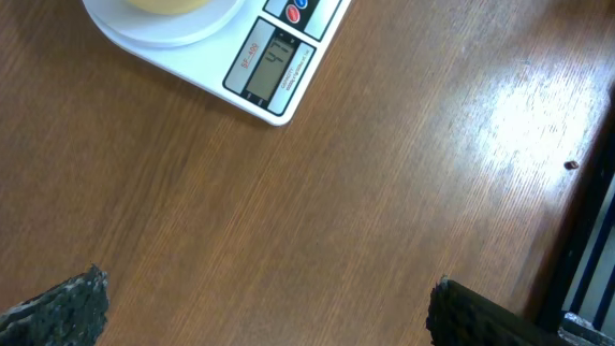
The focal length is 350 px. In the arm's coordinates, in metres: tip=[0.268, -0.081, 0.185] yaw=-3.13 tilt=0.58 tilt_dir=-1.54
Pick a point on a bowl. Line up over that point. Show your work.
Bowl: pixel (179, 0)
Spot straight below the gripper: (275, 241)
Offset right in the picture ~ -0.067 m
Offset up in the picture ~ 0.168 m
Picture right, in the arm's axes = (cos(yaw), sin(yaw)) = (cos(-3.13), sin(-3.13)) = (-1.000, -0.012)
Picture up, in the arm's axes = (-sin(yaw), cos(yaw)) = (0.012, -1.000)
Move = offset right * picture right + offset up * picture up = -0.067 * (-1.000, -0.012) + 0.168 * (0.012, -1.000) = (0.069, -0.167) m
Target = tip + move = (0.268, -0.081) + (0.069, -0.167) = (0.337, -0.248) m
Length of the move = sqrt(0.069**2 + (-0.167)**2) = 0.181 m
Lined up before the move (within 0.02 m)? 0.181 >= 0.02, so no
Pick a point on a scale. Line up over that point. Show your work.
Scale: pixel (244, 47)
Spot straight below the gripper: (275, 241)
Offset right in the picture ~ -0.027 m
Offset up in the picture ~ 0.157 m
Picture right, in the arm's axes = (cos(yaw), sin(yaw)) = (cos(-3.13), sin(-3.13)) = (-1.000, -0.012)
Picture up, in the arm's axes = (-sin(yaw), cos(yaw)) = (0.012, -1.000)
Move = offset right * picture right + offset up * picture up = -0.027 * (-1.000, -0.012) + 0.157 * (0.012, -1.000) = (0.029, -0.157) m
Target = tip + move = (0.268, -0.081) + (0.029, -0.157) = (0.297, -0.238) m
Length of the move = sqrt(0.029**2 + (-0.157)**2) = 0.160 m
Lined up before the move (within 0.02 m)? 0.160 >= 0.02, so no
